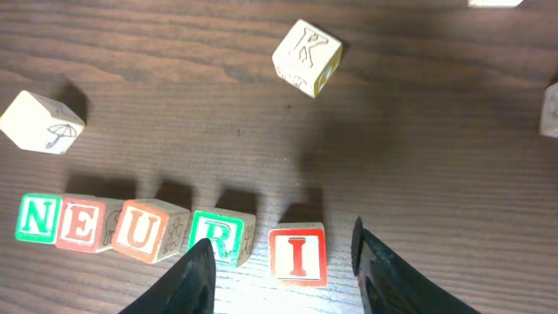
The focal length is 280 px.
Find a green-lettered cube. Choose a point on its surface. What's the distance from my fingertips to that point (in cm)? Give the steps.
Where the fingertips would meet: at (275, 259), depth: about 9.5 cm
Green-lettered cube: at (39, 208), depth: about 17.7 cm
Forward = object depth - fingertip depth = 17.7 - 9.5 = 8.2 cm
Right of the fingertips: about -14.9 cm
Down from the fingertips: about -0.1 cm
Total distance = sqrt(forward^2 + right^2 + down^2) = sqrt(8.2^2 + (-14.9)^2 + (-0.1)^2) = 17.0 cm
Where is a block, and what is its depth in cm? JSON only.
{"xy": [307, 55], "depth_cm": 16.4}
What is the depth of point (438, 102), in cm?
17.8
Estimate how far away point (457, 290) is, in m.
0.163
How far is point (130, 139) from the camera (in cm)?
20.7
